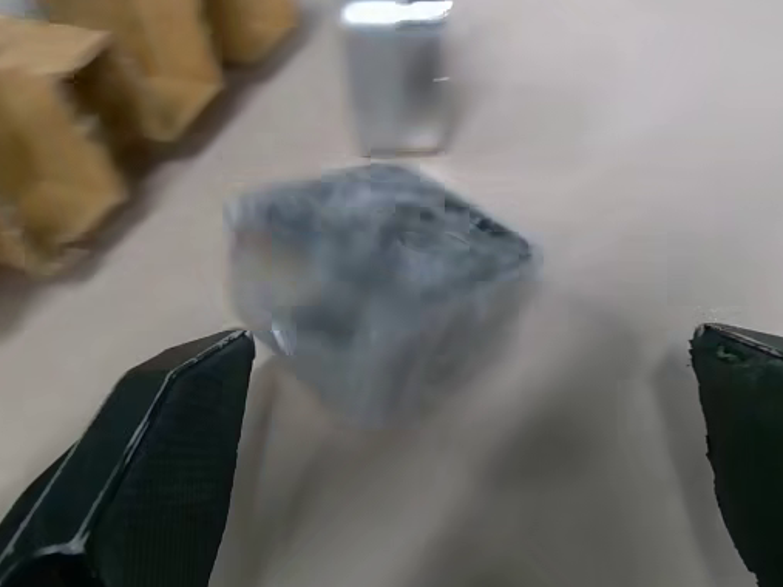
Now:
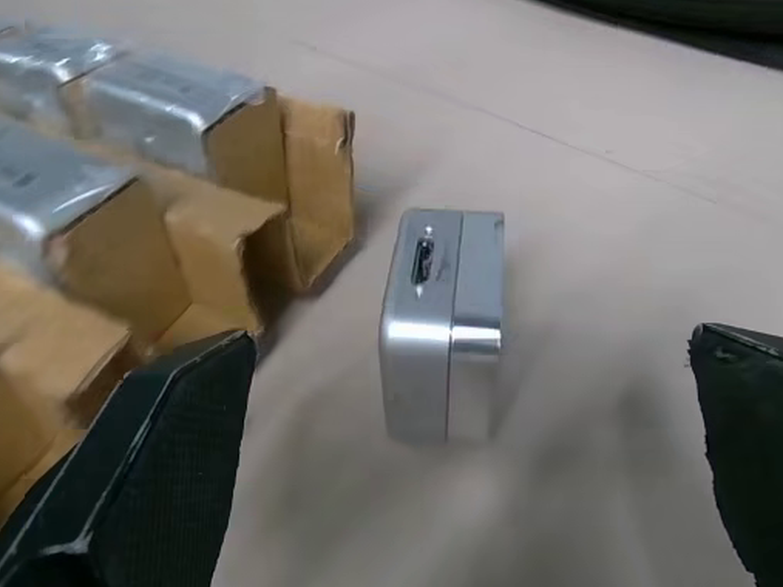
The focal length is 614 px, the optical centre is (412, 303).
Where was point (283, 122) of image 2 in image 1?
out of view
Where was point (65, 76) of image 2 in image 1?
out of view
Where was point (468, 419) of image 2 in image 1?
[410, 121]
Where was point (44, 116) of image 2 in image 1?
out of view
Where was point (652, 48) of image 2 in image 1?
out of view
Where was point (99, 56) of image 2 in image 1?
out of view
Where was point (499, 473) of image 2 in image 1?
[438, 164]
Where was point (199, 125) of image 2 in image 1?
out of view
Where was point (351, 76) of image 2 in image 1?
out of view
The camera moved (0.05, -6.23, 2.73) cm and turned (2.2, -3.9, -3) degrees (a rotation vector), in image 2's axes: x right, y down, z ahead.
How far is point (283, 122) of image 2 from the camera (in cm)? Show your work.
Match in image 1: out of view, so can't triangulate
Depth ≈ 15.6 cm
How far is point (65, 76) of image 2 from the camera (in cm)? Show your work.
Match in image 1: out of view, so can't triangulate
Depth ≈ 16.4 cm
